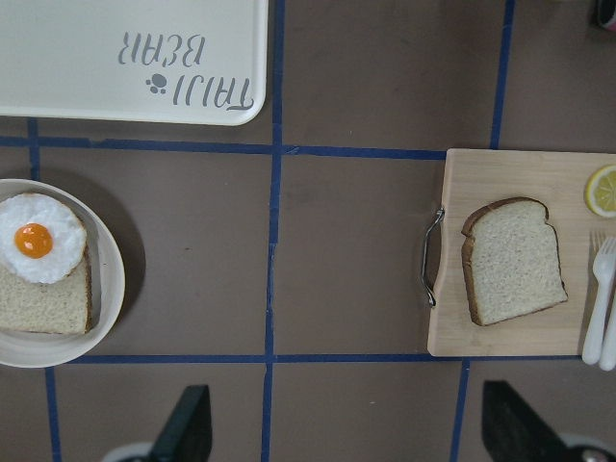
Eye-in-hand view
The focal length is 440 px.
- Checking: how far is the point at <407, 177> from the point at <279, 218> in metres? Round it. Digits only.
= 0.15
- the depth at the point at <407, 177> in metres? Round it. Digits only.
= 0.49
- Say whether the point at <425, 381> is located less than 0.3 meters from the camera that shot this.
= no
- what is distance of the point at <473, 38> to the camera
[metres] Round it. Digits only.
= 0.46
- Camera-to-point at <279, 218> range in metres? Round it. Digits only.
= 0.49
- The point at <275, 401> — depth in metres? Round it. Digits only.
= 0.53
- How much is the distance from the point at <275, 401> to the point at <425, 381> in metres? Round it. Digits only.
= 0.18
